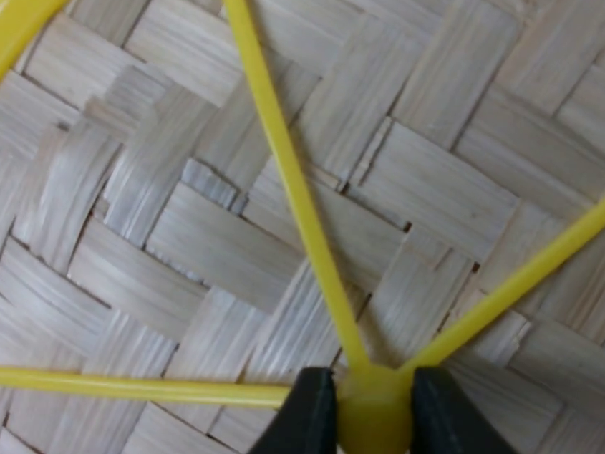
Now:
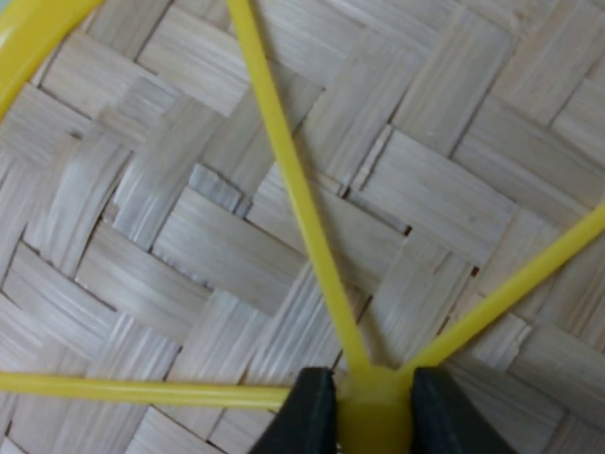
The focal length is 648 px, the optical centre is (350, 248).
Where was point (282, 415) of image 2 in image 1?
on the gripper
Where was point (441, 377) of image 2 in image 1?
on the gripper
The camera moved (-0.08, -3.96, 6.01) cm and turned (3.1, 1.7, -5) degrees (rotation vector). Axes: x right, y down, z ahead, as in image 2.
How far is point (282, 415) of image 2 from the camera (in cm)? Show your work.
Same point in image 1: it moves with the camera, so can't triangulate
Estimated depth: about 9.7 cm
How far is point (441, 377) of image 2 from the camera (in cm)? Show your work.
Same point in image 1: it moves with the camera, so can't triangulate
Estimated depth: about 10.9 cm
